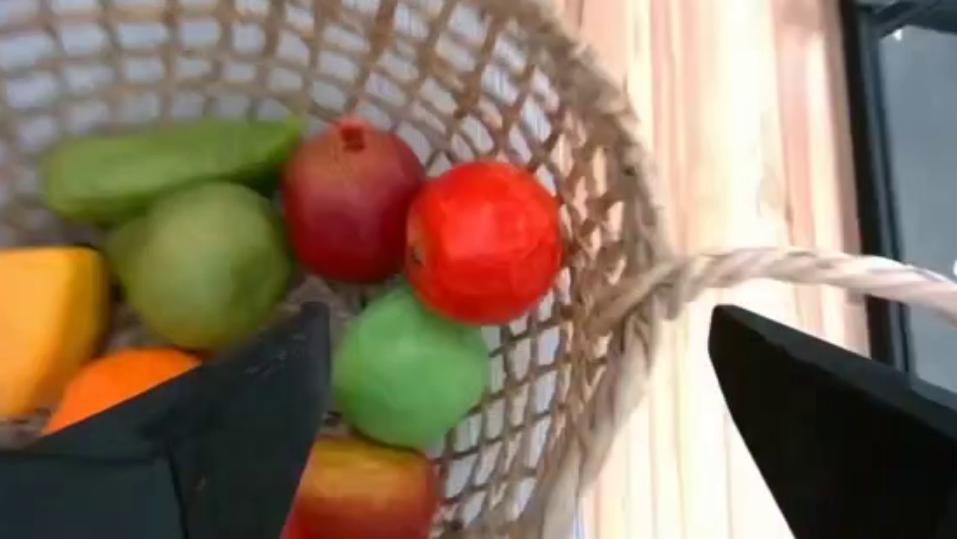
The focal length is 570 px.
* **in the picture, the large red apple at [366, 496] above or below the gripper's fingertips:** Below
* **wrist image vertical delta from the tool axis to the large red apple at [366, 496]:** 13 cm down
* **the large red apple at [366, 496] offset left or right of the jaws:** 6 cm left
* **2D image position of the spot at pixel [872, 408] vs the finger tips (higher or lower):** Lower
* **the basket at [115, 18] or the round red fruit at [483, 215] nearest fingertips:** The round red fruit
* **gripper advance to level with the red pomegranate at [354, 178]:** 16 cm
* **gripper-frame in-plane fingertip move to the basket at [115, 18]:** 17 cm left; 6 cm up
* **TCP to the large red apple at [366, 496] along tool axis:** 8 cm
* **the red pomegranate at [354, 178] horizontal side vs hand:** Left
